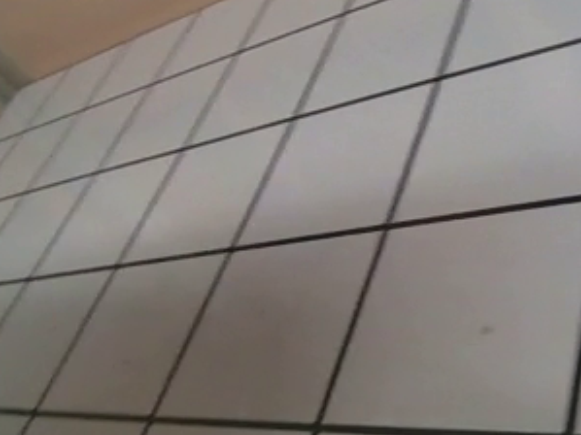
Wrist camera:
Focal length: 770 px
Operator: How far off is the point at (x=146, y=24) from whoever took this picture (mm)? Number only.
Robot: 806
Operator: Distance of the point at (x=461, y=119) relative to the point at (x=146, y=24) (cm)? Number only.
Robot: 51.7
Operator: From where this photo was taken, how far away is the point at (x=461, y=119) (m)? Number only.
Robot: 0.368
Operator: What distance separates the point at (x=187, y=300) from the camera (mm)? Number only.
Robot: 405
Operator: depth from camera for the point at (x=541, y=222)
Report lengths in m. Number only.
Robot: 0.293
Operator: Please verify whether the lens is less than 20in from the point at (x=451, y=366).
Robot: yes
